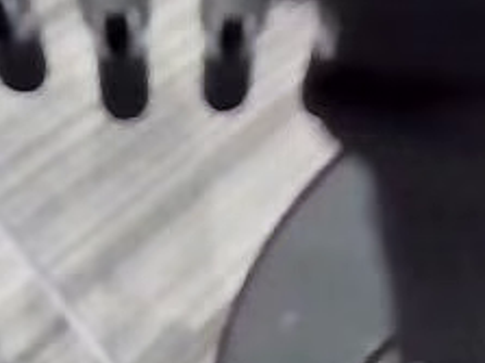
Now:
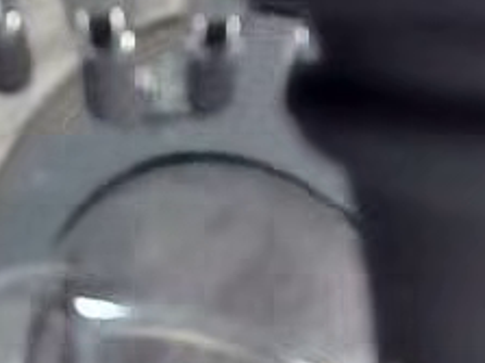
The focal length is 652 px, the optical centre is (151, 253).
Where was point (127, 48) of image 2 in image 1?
moved
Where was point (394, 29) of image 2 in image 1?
on the gripper
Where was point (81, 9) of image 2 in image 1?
moved
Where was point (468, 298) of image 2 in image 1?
on the gripper
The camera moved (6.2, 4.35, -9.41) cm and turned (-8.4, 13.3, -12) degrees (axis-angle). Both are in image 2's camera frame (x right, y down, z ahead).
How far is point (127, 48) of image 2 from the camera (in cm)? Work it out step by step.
Match in image 1: it moved, so can't triangulate
Depth ≈ 16.5 cm
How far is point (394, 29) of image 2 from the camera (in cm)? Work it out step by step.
Match in image 1: it moves with the camera, so can't triangulate
Depth ≈ 6.0 cm
